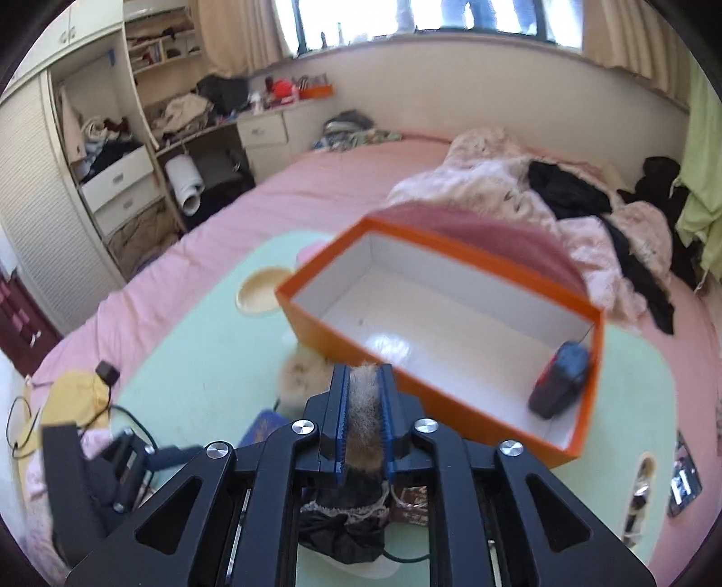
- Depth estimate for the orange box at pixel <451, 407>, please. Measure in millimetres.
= 140
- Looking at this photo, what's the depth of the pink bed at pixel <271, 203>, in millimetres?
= 899
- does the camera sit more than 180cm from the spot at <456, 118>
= Nope.
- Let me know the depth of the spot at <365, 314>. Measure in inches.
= 10.4
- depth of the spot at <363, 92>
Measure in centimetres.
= 114.1
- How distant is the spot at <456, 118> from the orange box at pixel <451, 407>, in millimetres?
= 1325
